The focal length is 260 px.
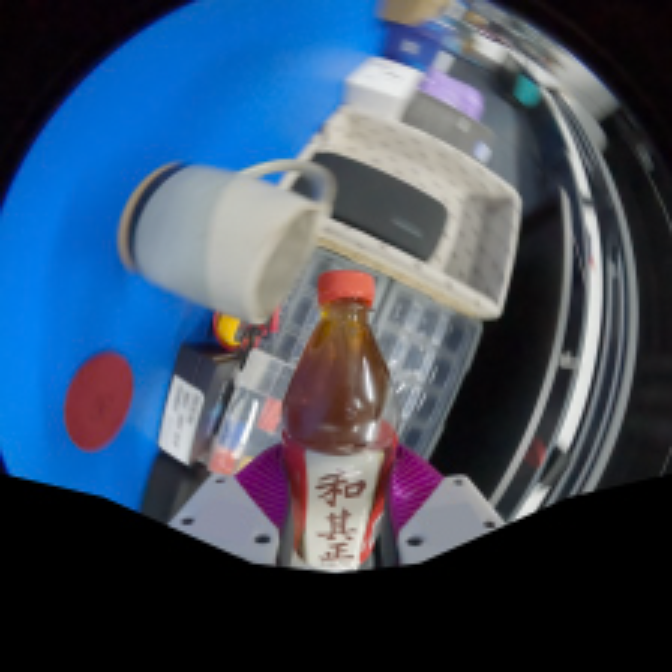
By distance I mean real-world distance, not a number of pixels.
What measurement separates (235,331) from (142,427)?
157 millimetres

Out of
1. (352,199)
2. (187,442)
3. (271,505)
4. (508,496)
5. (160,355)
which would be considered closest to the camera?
(271,505)

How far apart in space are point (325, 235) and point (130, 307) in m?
0.247

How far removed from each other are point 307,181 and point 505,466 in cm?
46.6

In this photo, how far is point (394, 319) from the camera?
0.389 metres

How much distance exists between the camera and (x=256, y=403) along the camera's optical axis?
0.310 metres

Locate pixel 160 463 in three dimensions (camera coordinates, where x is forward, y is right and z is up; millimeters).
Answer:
(232, -215, -157)

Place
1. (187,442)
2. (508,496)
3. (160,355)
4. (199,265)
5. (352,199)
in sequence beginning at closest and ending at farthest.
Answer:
(199,265)
(160,355)
(187,442)
(352,199)
(508,496)

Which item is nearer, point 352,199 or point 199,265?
point 199,265

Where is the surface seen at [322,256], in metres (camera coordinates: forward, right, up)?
(0.384, -0.023, 0.118)

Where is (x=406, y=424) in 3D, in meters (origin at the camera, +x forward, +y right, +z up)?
(0.386, 0.108, -0.142)

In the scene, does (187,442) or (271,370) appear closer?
(187,442)

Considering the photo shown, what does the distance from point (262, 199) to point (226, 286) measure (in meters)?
0.043

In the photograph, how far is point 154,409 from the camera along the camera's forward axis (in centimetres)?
22.1

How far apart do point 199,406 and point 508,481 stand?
0.402 meters

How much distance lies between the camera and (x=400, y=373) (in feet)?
1.275

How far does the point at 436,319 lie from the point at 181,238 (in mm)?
370

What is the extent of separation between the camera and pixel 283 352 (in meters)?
0.382

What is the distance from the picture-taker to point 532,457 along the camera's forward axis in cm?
28.1

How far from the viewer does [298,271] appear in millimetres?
166

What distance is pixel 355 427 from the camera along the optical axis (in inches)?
3.76

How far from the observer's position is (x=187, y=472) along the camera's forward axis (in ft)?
0.790

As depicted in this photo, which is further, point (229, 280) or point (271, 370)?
point (271, 370)
